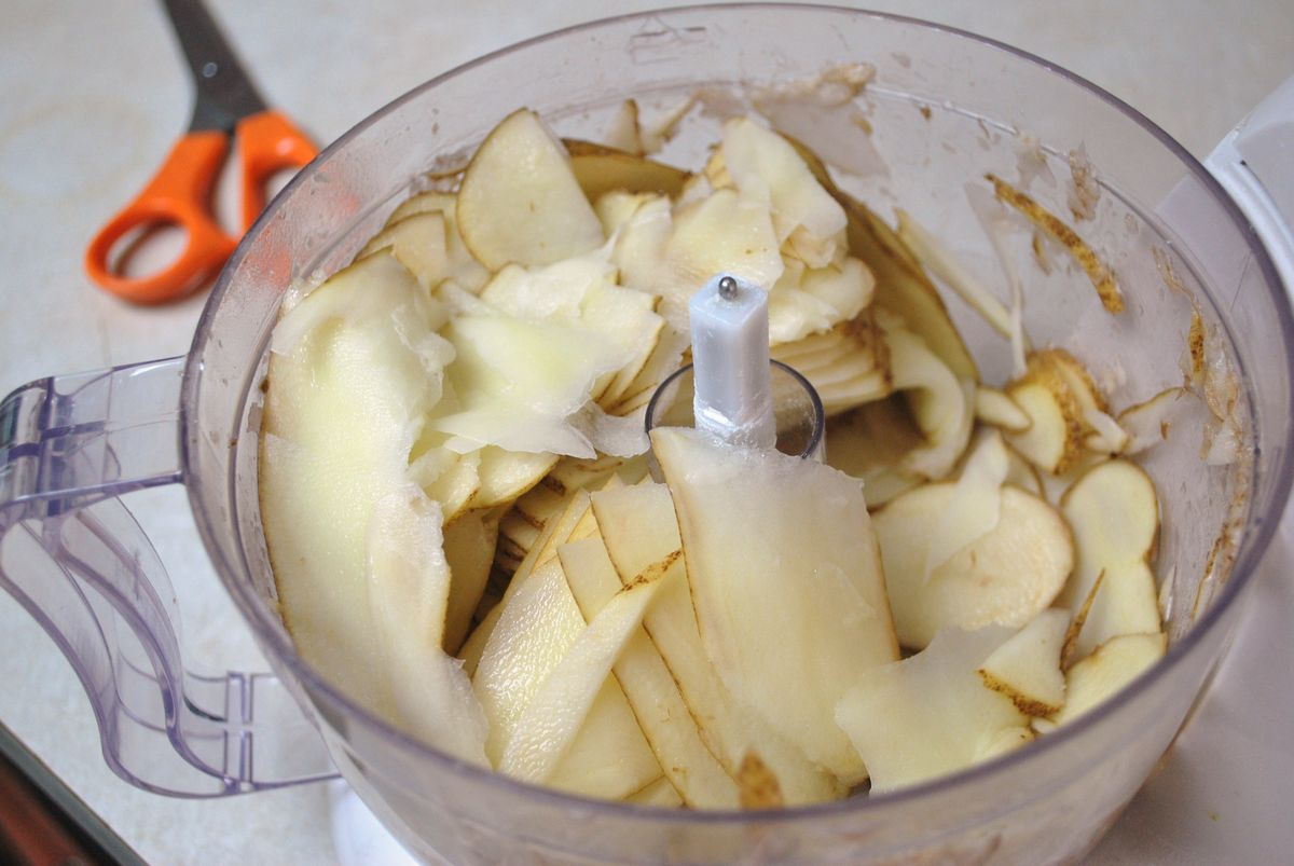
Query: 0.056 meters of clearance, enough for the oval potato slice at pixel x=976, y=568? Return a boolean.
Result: True
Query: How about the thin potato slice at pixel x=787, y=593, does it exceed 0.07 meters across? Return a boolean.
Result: False
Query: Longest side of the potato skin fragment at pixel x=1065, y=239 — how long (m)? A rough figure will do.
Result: 0.04 meters
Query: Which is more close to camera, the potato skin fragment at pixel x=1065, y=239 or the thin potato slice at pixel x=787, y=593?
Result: The thin potato slice
